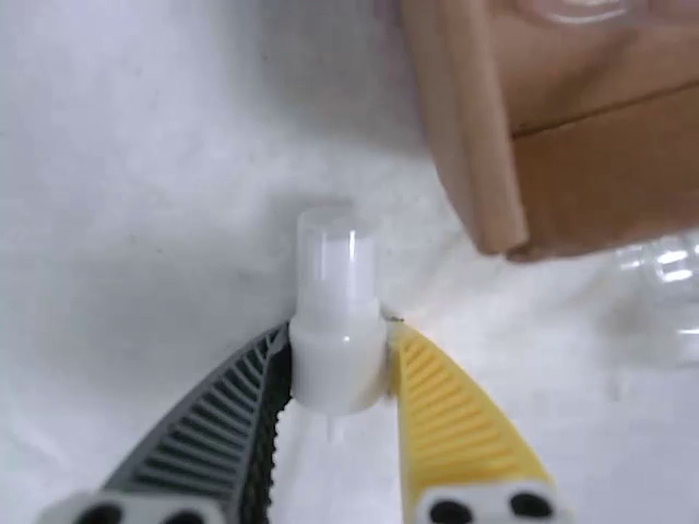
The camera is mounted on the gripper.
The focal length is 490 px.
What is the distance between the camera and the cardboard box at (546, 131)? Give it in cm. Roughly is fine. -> 10 centimetres from the camera.
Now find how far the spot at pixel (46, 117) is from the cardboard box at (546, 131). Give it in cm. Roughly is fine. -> Best guess: 11 centimetres.
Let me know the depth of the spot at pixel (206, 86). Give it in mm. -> 103 millimetres or so.
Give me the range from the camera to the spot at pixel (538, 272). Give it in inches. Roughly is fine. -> Looks like 5 inches.
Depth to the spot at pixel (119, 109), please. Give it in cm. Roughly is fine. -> Maybe 10 centimetres.
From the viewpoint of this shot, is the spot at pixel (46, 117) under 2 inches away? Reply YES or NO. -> NO
